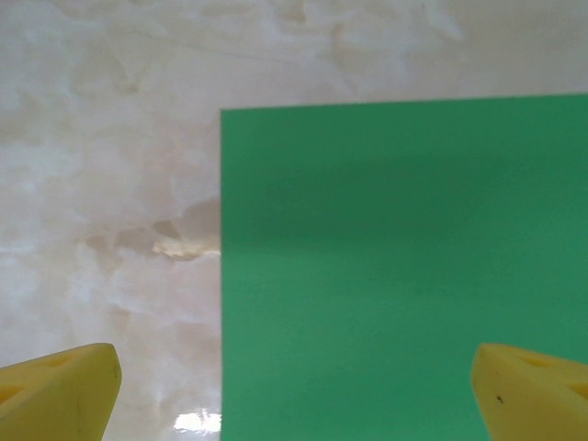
(1) Tell me how far into the scene the point at column 17, row 216 sits, measured from the camera. Tell me briefly.
Solution: Looks like 0.179 meters.
(2) If I'm looking through this camera, how far away is the point at column 447, row 276? Tell me briefly.
Solution: Roughly 0.158 meters from the viewpoint.
(3) What is the depth value of the point at column 573, row 355? Tell me briefly.
Solution: Looks like 0.152 meters.
(4) need distance the point at column 537, row 303 to the point at column 573, row 355
Answer in a sentence.
Solution: I get 0.026 meters.
